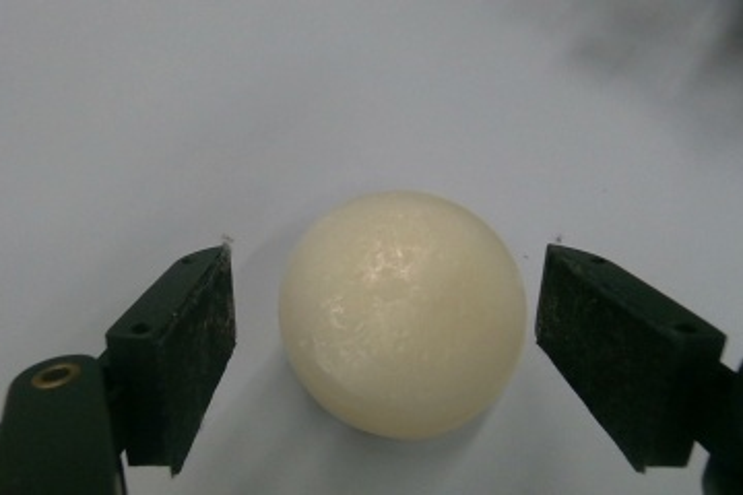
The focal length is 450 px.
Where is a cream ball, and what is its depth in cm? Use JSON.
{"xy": [403, 312], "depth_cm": 11.0}
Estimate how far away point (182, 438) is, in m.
0.073
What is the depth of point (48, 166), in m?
0.173
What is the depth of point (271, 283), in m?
0.152
